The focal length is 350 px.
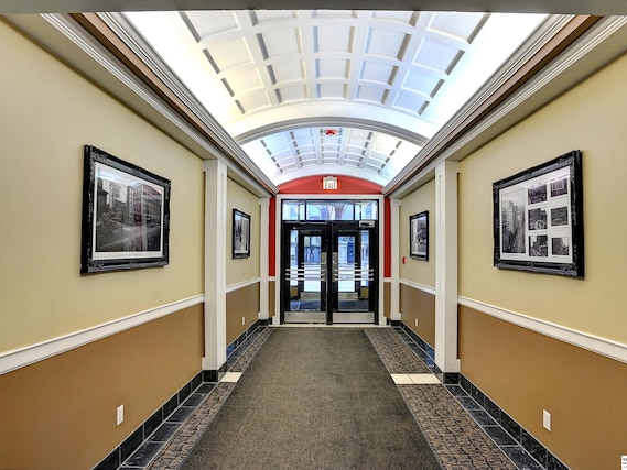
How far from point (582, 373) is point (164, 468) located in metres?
2.84

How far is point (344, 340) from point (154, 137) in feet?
14.6

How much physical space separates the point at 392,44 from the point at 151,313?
3255mm

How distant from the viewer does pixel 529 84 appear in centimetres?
232

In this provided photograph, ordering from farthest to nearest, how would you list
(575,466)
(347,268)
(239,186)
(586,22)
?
(347,268) > (239,186) > (575,466) > (586,22)

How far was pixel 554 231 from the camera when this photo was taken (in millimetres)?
2313

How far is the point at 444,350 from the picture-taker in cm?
404

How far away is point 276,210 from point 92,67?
5484 millimetres

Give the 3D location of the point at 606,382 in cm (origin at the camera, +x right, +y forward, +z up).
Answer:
(164, 188, -83)

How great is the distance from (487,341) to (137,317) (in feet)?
10.3

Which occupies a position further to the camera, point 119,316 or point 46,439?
point 119,316

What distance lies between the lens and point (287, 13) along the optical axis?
2.89 m

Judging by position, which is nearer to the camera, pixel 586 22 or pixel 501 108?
pixel 586 22

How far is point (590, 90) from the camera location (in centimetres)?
205

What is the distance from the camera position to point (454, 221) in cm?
402

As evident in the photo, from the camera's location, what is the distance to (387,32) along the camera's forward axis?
309 cm

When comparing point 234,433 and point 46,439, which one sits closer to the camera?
point 46,439

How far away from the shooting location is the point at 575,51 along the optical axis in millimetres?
1881

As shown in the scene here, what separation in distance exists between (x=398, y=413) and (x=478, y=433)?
2.32 ft

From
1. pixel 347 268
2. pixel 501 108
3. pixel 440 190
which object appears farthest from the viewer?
pixel 347 268

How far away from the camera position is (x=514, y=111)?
263 cm

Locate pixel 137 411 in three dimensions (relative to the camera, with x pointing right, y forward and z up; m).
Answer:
(-1.37, 2.74, -1.37)

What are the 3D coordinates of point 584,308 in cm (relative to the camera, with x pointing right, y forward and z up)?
(166, 206, -45)
